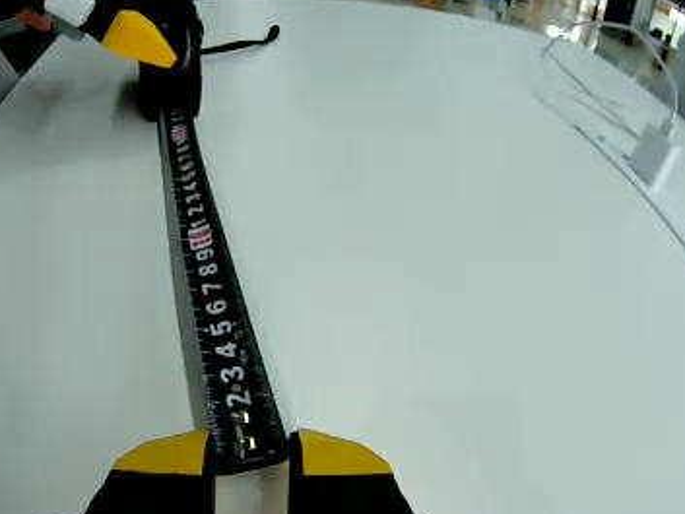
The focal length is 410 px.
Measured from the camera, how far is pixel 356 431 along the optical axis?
5.64 inches

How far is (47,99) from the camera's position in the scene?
0.26 m

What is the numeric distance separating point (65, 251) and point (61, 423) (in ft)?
0.30

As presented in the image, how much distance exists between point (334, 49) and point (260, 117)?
7.24 inches

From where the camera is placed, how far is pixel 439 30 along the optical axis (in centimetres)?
55.6

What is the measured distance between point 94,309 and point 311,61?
31.6cm

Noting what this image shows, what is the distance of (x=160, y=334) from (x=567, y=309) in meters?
0.21

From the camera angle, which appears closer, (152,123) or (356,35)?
(152,123)

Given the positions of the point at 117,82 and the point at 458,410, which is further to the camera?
the point at 117,82

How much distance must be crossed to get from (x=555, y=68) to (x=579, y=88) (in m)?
0.06

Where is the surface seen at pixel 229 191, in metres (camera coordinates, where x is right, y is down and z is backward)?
(-0.061, -0.036, -0.218)

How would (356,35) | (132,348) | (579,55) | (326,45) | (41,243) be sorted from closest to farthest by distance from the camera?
(132,348) → (41,243) → (326,45) → (356,35) → (579,55)

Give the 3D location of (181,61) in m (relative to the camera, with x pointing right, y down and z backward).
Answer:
(-0.101, -0.129, -0.231)

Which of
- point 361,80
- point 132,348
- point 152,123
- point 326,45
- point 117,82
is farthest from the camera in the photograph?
point 326,45

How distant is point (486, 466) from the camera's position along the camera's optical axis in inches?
5.55

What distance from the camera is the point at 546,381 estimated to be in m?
0.17

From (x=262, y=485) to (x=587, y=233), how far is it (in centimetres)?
25.9

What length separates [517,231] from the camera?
0.24 meters

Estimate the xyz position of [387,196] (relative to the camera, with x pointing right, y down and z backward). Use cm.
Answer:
(2.7, -3.4, -23.8)

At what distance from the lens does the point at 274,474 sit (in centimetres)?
12.0

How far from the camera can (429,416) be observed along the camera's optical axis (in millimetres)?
152

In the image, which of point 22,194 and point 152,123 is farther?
point 152,123

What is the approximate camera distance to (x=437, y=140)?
11.75 inches
